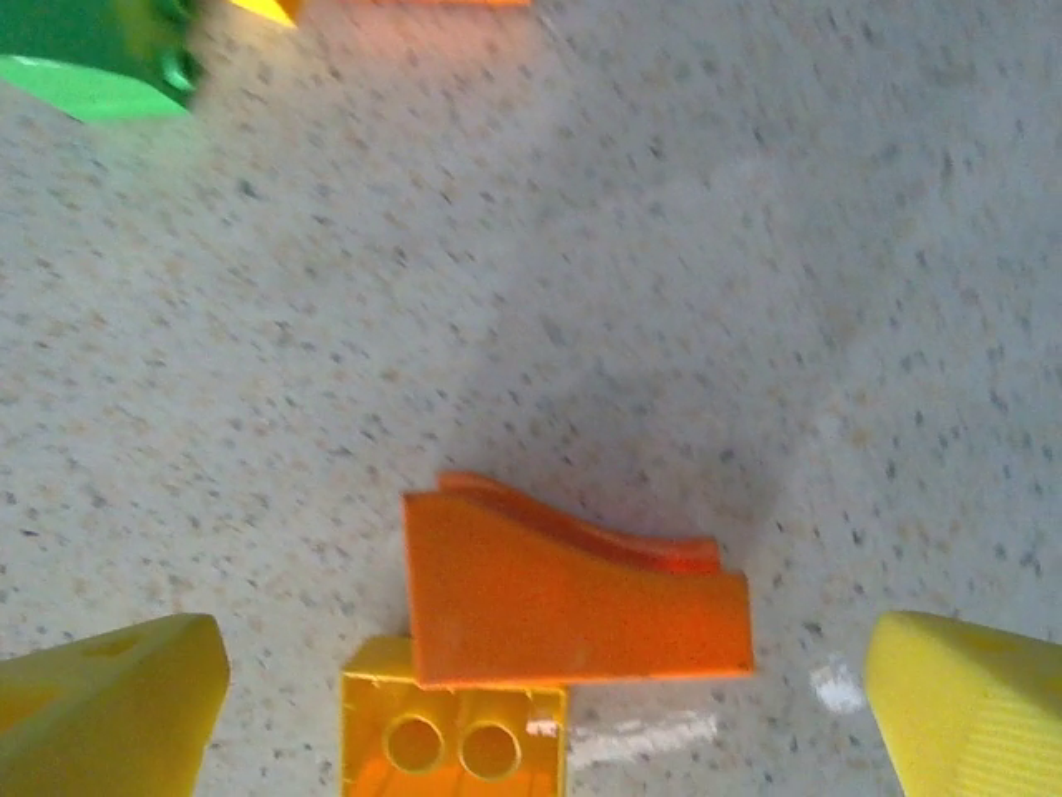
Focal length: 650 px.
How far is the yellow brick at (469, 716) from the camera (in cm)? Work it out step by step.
True span ≈ 4.7 cm
Edge pixels: (341, 716), (566, 716)
Span in the image = 566 - 341 = 225 px
Depth = focal length * true span / span in the image = 650 * 4.7 / 225 = 13.6 cm
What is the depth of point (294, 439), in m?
0.158
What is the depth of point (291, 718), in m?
0.160
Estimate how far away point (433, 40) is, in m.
0.153
